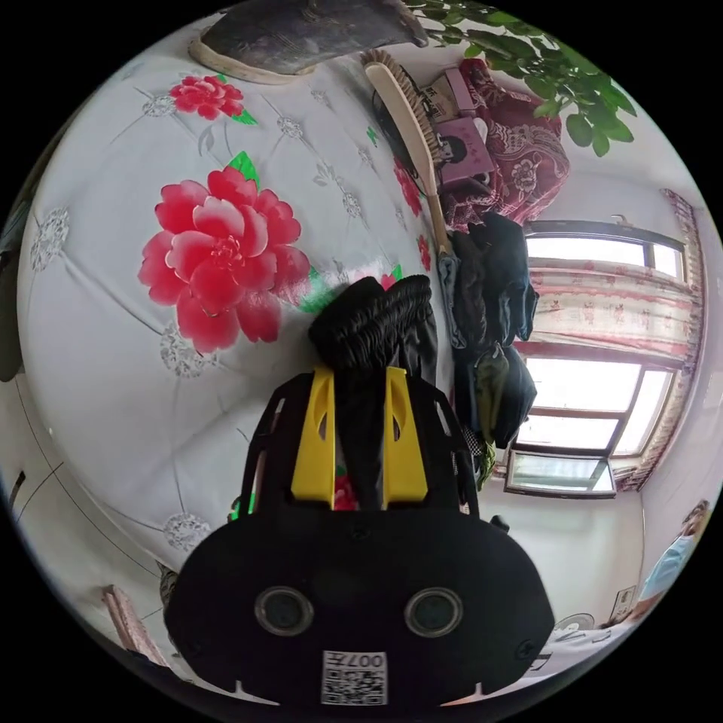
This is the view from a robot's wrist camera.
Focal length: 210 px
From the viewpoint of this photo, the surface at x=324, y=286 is 176 millimetres away.
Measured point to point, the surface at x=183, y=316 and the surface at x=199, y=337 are 15 millimetres apart.
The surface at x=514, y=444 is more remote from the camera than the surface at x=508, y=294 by 1713 millimetres.
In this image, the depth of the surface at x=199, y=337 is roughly 96 millimetres.
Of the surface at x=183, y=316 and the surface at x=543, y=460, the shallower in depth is the surface at x=183, y=316.
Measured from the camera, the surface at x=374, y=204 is 235 millimetres away.
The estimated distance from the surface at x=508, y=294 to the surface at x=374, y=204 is 401 millimetres.
